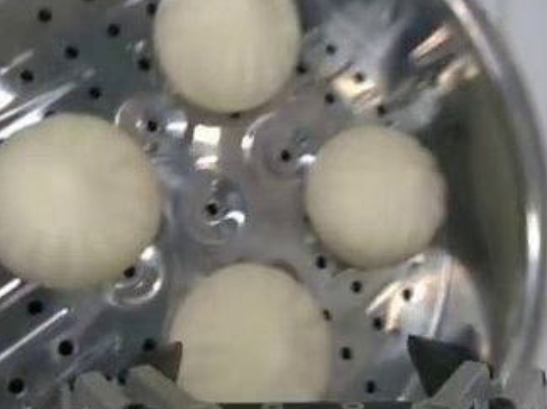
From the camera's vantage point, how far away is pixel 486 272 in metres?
0.277

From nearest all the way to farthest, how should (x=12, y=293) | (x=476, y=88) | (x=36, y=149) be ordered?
1. (x=36, y=149)
2. (x=12, y=293)
3. (x=476, y=88)

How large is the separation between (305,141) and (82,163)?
0.411ft

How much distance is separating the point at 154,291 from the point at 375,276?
115 millimetres

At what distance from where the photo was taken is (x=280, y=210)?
28.9cm

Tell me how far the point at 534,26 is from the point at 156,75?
15.55 inches

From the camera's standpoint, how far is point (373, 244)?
0.270m

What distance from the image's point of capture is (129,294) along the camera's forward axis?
0.257 m

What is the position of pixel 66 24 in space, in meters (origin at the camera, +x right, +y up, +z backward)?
(-0.100, 0.087, -0.273)

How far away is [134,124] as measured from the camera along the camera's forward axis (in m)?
0.273

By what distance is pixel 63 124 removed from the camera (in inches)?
8.85

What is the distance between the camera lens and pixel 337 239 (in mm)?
275

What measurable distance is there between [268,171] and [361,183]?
5.1 cm

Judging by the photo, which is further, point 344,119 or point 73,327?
point 344,119

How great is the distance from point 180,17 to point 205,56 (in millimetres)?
20

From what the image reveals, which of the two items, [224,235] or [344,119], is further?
[344,119]

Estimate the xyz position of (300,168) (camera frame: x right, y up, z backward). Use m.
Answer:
(0.014, 0.019, -0.297)

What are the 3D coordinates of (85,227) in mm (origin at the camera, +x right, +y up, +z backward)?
(-72, -9, -215)

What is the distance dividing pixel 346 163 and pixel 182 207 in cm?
8.2

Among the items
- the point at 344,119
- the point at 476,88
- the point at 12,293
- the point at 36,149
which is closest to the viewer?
the point at 36,149

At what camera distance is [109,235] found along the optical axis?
0.221 meters

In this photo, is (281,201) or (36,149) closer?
(36,149)

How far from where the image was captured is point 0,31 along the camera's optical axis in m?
0.257
